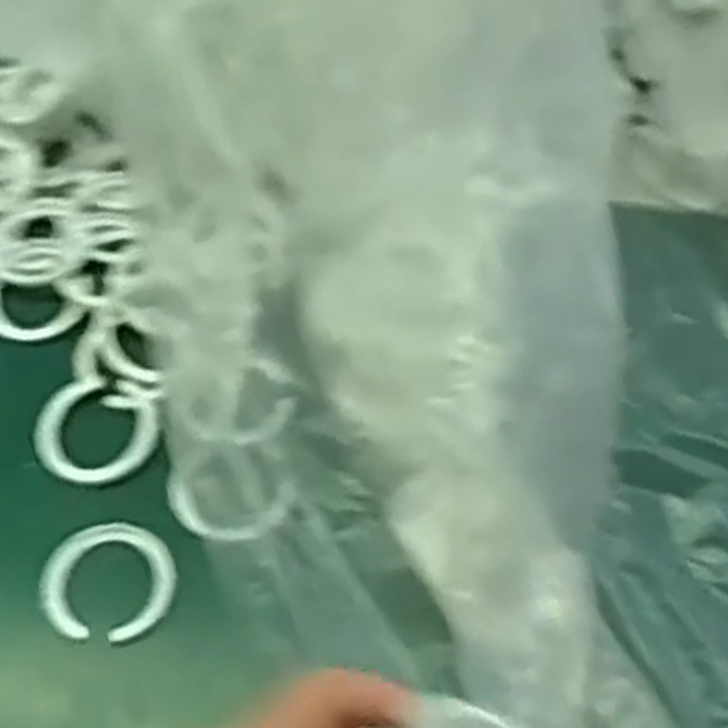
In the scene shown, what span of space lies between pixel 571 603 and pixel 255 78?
25.7 centimetres

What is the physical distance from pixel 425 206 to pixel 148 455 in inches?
6.39

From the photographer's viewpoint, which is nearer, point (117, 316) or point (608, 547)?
point (608, 547)

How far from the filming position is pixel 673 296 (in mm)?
573

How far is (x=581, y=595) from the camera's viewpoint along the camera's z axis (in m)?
0.49

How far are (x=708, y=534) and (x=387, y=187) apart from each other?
0.658 ft

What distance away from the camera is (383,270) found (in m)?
0.54

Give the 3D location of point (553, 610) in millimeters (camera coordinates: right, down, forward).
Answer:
(75, 98, 483)

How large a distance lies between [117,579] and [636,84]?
357 mm

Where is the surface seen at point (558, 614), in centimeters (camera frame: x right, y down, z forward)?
(7.7, 9.9, 48.2)

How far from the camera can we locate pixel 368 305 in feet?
1.77

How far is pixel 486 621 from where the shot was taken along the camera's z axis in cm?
47.9

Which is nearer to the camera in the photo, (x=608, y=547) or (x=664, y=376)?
(x=608, y=547)

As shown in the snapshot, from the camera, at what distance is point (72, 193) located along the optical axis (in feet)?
2.02

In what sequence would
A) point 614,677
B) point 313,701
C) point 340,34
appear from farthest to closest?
point 340,34 > point 614,677 > point 313,701

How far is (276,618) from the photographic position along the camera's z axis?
0.47 metres

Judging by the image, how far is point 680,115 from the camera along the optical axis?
0.62m

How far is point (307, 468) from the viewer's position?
0.52m

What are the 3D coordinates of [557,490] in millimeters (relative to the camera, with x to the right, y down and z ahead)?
(81, 53, 511)

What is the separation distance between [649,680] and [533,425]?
11.2 centimetres

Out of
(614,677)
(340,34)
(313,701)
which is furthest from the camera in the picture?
(340,34)

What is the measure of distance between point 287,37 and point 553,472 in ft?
0.71

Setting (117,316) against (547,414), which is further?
(117,316)
